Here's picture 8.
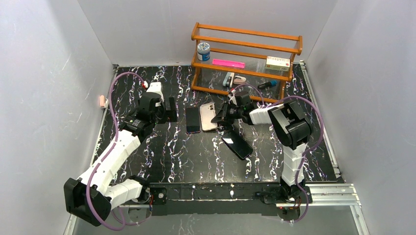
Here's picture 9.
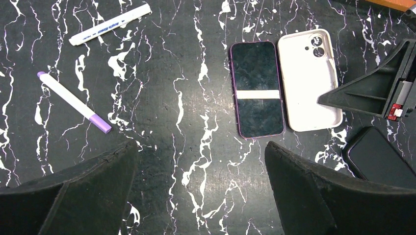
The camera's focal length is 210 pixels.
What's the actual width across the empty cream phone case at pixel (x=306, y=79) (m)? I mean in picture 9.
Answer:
0.09
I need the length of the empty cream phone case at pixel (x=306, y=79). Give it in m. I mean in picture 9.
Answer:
0.16
